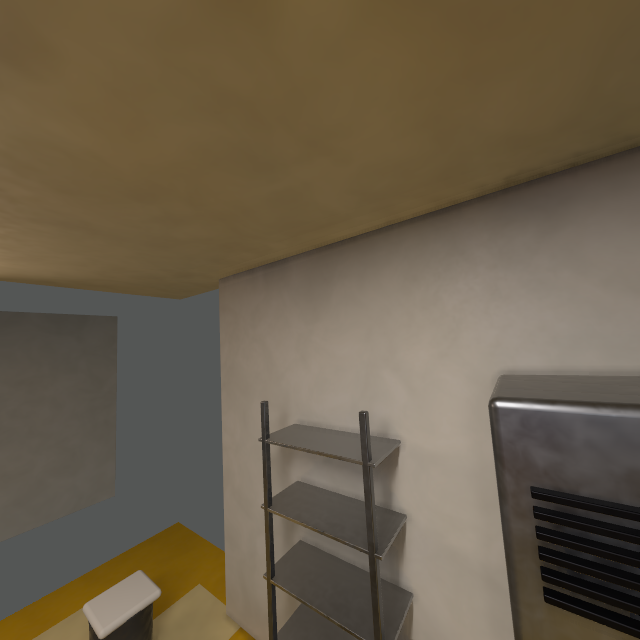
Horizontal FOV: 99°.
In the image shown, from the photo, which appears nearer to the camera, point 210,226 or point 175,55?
point 175,55

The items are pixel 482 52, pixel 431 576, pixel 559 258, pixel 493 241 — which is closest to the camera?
pixel 482 52

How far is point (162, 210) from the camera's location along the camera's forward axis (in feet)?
4.35

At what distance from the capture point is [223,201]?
1277 millimetres

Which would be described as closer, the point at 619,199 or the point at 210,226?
the point at 619,199

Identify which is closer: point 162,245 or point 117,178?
point 117,178

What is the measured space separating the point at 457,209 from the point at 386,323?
2.330 feet

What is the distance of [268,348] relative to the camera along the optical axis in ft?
7.21

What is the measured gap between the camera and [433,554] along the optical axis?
1.42 m

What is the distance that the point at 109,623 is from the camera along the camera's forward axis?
1.87 meters

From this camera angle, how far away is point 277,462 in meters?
2.09

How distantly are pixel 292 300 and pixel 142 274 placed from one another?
1374 mm

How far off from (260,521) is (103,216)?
2.35 meters

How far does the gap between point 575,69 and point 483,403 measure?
1234 mm

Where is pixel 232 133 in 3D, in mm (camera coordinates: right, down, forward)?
(-284, -604, 880)

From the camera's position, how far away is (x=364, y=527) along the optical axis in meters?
1.42

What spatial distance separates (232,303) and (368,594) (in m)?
2.21

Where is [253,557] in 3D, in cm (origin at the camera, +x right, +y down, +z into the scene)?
(-53.7, 191.9, 219.6)

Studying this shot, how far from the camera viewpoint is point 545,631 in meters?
0.71

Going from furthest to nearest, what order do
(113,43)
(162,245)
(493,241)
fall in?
1. (162,245)
2. (493,241)
3. (113,43)

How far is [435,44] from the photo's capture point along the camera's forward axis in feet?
2.13

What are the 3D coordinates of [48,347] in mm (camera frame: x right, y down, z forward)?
(-4033, 409, 4037)

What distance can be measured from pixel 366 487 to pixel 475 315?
98.7 centimetres
